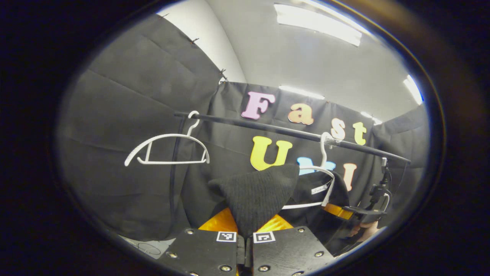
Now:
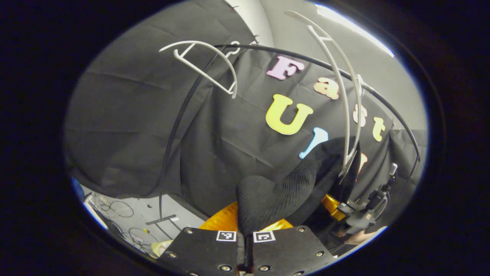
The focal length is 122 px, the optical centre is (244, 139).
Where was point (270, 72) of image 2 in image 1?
[244, 113]
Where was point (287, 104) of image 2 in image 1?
[267, 144]
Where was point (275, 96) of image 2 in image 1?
[254, 138]
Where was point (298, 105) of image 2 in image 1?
[277, 142]
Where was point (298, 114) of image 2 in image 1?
[279, 151]
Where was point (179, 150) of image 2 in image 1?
[180, 204]
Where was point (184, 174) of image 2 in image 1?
[191, 223]
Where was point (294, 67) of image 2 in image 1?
[265, 101]
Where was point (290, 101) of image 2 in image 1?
[269, 140]
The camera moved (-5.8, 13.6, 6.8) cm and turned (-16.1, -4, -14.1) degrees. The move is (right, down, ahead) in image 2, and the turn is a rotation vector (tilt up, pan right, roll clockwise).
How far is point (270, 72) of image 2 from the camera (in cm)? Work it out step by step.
Match in image 1: (244, 113)
Lens distortion: too large to triangulate
Depth by eye ~ 92.2 cm
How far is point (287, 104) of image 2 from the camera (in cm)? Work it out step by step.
Match in image 1: (267, 144)
Lens distortion: too large to triangulate
Depth by eye ~ 87.8 cm
